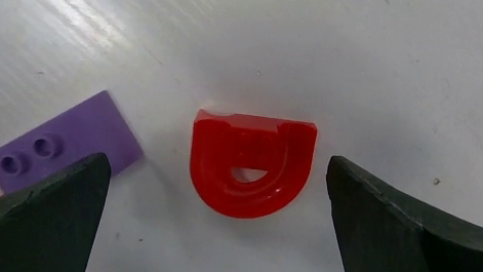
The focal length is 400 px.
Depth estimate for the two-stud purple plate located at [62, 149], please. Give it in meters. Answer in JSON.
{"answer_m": 0.153}
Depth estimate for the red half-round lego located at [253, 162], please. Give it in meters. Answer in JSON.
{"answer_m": 0.155}
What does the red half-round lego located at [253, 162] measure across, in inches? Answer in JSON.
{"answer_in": 1.9}
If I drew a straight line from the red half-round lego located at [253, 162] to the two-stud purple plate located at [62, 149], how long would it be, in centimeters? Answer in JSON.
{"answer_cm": 7.3}
